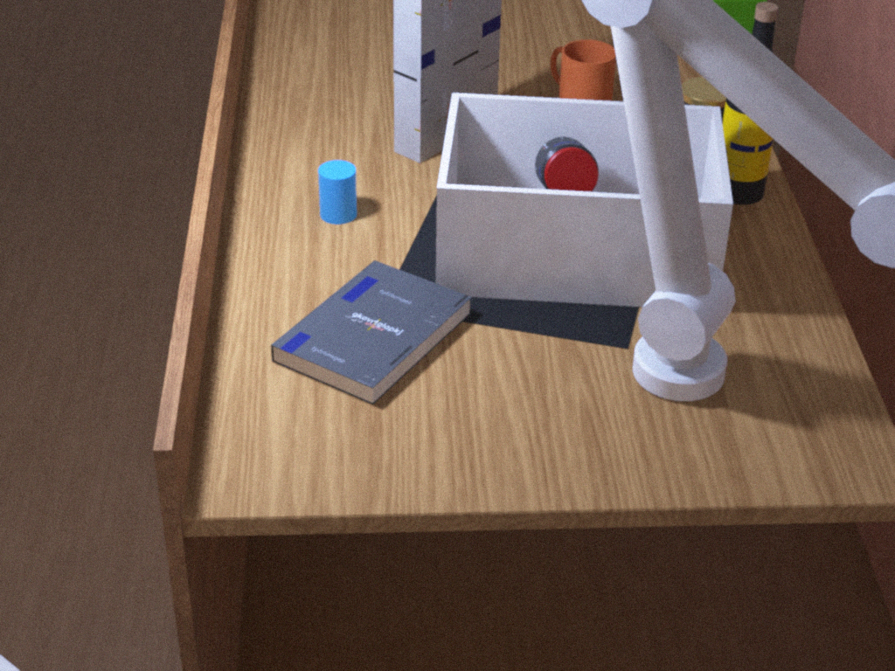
what is distance of the mug at 585,70 to the camera
Measure in feet.
Answer:
Approximately 7.9 feet.
The book at 371,331 — depth? Measure in feet.
Answer:
Around 6.4 feet.
What is the true 3D distance from the cylinder at 337,191 to the book at 371,331? Measure in feet.
Answer:
1.0 feet
Find the depth of pixel 382,36. Measure in feet.
Answer:
It's 8.8 feet away.
Given the jar at 566,166 and pixel 92,117, return the one closer to the camera.
Answer:
Closer: the jar at 566,166
